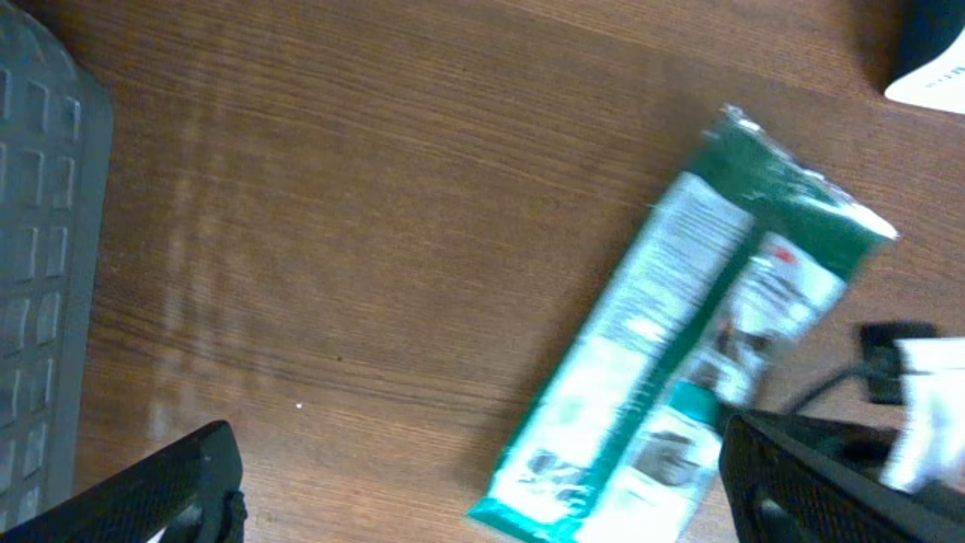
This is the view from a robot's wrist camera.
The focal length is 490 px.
Compute the distance along the gripper's forward axis from the finger tips to the package at (751,246). (Unit: metres)

Around 0.22 m

Is the package at (751,246) further left than the gripper is? (Y/N)

N

